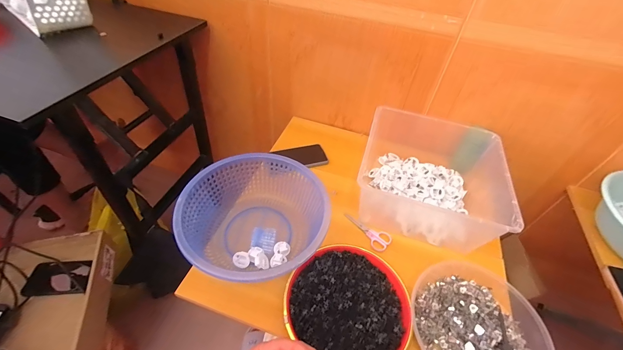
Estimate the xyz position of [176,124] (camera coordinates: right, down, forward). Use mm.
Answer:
(-396, -150, 824)

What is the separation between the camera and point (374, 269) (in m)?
0.55

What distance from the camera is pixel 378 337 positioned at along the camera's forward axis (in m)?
0.46

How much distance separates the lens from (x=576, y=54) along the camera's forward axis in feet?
1.91

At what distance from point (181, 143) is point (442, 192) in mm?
1122

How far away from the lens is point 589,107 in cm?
63.1

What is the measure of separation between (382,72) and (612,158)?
60.1cm

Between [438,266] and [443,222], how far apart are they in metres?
0.11

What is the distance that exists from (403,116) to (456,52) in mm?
192

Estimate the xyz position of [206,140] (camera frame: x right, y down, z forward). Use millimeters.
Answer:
(-377, -124, 1010)

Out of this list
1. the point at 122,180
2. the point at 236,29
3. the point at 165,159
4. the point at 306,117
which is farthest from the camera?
the point at 165,159

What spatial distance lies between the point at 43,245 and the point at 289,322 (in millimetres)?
602

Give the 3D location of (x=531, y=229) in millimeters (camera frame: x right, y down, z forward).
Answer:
(797, 198, 1018)

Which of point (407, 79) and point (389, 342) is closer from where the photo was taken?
point (389, 342)

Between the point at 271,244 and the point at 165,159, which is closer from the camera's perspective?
the point at 271,244

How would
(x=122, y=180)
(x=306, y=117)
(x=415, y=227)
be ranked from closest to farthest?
(x=415, y=227) → (x=122, y=180) → (x=306, y=117)

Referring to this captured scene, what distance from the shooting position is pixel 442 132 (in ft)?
2.56

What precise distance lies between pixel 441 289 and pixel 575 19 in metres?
0.58

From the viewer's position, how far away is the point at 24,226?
1.00 m

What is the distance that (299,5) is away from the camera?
0.70 m

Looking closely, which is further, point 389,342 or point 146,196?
point 146,196

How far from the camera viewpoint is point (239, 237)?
591mm

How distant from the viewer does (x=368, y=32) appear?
675 mm
